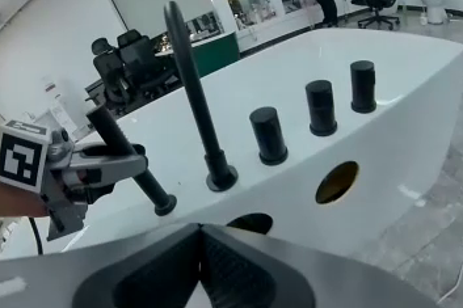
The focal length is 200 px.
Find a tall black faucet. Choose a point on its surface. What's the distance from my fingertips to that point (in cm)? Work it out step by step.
Where the fingertips would meet: at (191, 221), depth ≈ 10.7 cm
Tall black faucet: at (196, 101), depth ≈ 25.8 cm
Forward = object depth - fingertip depth = 25.8 - 10.7 = 15.1 cm
Right of the fingertips ≈ -0.3 cm
Down from the fingertips ≈ -8.9 cm
Straight-line distance = √(forward² + right² + down²) = √(15.1² + (-0.3)² + (-8.9)²) = 17.5 cm
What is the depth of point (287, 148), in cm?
30.9
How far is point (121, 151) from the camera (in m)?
0.257
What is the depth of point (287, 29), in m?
3.132
